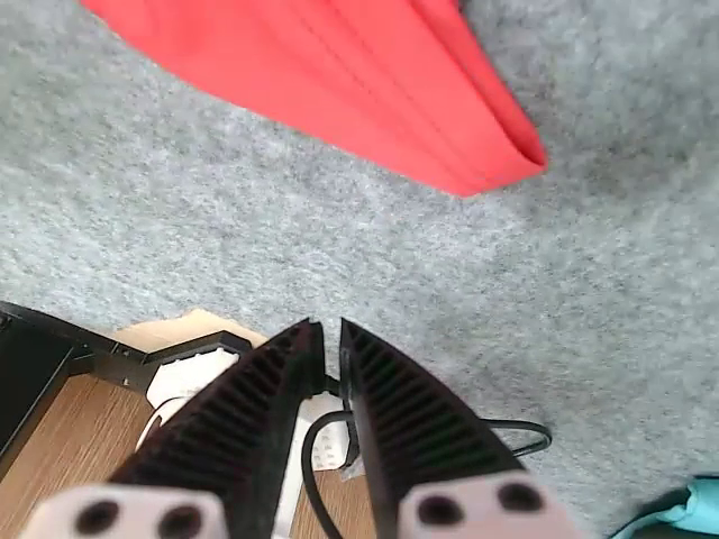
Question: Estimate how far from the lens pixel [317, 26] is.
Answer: It's 4.6 inches away.

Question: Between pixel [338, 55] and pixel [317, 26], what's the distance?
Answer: It's about 0.3 inches.

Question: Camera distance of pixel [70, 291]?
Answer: About 9.0 inches.

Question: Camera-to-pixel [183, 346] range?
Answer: The depth is 9.8 inches.

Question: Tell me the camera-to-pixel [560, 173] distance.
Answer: That's 5.4 inches.

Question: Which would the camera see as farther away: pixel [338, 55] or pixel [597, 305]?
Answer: The more distant is pixel [597, 305].

